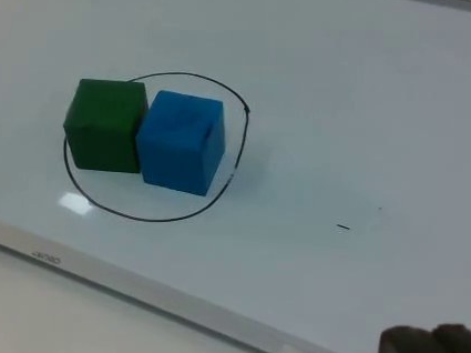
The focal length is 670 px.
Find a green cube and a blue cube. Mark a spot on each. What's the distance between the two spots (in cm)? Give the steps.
Green cube: at (108, 110), depth ≈ 48.3 cm
Blue cube: at (182, 132), depth ≈ 46.0 cm
Offset in the image plane ≈ 5.6 cm
Depth offset = 48.3 − 46.0 = 2.3 cm
Distance = √(offset in the image plane² + depth offset²) = √(5.6² + 2.3²) = 6.1 cm
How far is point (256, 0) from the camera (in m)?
0.639
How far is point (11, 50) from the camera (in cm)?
62.3
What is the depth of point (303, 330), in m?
0.418
